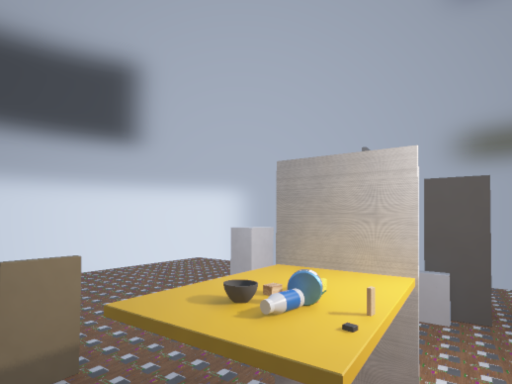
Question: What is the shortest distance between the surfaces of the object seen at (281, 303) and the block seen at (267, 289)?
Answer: about 9.4 cm

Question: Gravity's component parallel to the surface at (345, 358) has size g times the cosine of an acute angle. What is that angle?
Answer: about 89 deg

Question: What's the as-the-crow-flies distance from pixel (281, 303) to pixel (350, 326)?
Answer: about 14.6 cm

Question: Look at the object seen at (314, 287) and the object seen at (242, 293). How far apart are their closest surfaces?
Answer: about 7.2 cm

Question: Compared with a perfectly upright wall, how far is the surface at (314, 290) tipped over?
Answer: about 0 deg

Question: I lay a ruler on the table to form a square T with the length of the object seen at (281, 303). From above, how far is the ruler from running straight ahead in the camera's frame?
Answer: about 47 deg

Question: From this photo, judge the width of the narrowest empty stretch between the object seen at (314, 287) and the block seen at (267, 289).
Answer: about 6.5 cm

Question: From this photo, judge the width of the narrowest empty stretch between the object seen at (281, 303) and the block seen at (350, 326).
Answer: about 12.4 cm

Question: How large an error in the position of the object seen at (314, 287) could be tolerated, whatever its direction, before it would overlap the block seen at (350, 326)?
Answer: about 13.6 cm

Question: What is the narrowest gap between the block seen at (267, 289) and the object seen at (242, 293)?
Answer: about 5.7 cm

